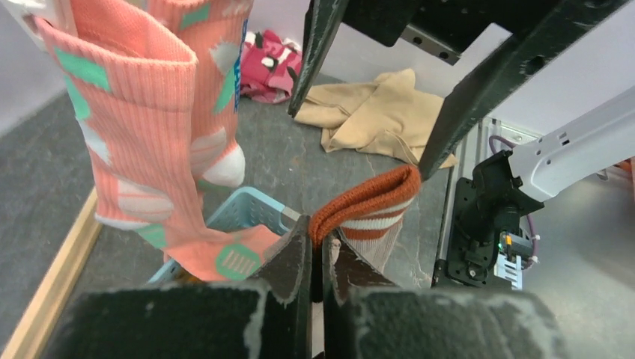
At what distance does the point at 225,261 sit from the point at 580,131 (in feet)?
1.347

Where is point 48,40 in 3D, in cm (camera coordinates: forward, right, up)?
(13.3, -11.3, 5.8)

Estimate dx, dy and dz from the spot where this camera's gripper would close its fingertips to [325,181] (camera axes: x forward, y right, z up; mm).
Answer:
(400, 7, 17)

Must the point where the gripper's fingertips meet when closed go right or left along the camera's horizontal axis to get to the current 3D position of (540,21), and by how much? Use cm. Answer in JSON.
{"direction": "right", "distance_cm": 10.0}

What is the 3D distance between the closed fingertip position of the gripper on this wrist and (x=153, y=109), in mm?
95

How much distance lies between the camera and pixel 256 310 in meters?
0.032

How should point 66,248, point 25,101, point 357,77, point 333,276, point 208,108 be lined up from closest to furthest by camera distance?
point 333,276, point 208,108, point 66,248, point 25,101, point 357,77

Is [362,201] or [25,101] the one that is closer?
[362,201]

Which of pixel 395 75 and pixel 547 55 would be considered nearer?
pixel 547 55

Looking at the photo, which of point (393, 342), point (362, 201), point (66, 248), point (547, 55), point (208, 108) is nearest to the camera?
point (393, 342)

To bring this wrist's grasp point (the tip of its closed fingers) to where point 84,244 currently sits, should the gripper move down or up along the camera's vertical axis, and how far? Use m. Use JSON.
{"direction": "down", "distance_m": 0.064}

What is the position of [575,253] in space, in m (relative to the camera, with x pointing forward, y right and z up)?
(0.531, 0.419, -0.122)

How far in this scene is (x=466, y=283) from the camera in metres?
0.466

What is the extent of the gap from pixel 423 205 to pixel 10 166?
647 millimetres

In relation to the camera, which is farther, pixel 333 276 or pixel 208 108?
pixel 208 108

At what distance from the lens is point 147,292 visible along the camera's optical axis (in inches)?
1.31

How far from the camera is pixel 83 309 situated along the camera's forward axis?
0.033 metres

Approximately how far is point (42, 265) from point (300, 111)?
1.449 ft

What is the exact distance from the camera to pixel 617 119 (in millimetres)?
312

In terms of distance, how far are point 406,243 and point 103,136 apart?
16.58 inches

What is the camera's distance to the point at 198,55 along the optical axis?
0.731 ft

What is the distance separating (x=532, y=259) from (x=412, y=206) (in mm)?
203

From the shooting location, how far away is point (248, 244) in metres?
0.377

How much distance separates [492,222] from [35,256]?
1.992 ft

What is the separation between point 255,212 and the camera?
43.8 cm

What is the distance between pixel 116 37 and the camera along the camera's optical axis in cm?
16.1

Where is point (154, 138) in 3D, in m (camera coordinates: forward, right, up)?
(0.170, -0.089, 0.022)
